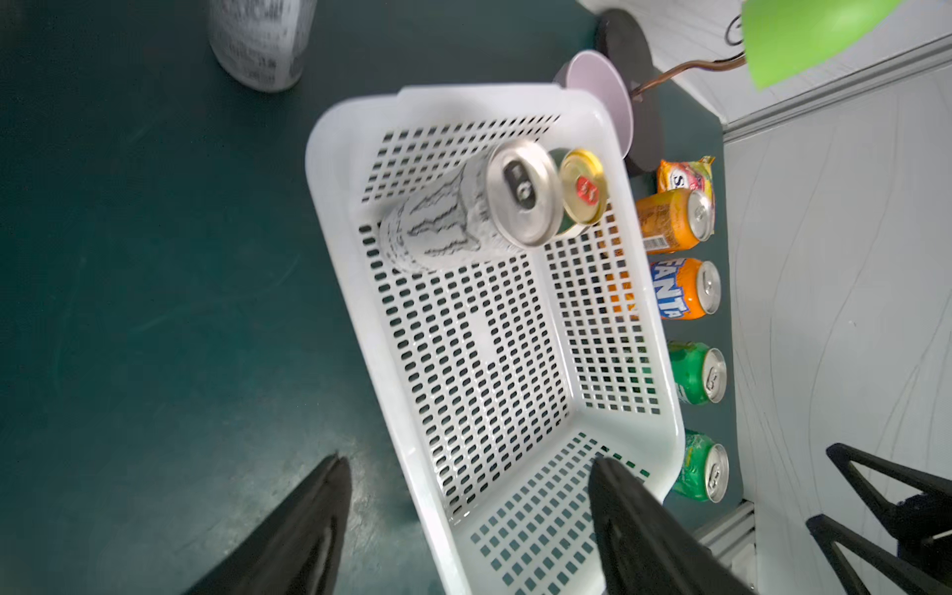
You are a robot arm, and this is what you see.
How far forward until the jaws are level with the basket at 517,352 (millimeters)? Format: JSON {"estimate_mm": 201}
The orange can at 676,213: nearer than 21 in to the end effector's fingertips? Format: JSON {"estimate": true}
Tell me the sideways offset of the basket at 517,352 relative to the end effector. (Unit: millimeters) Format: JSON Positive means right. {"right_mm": 45}
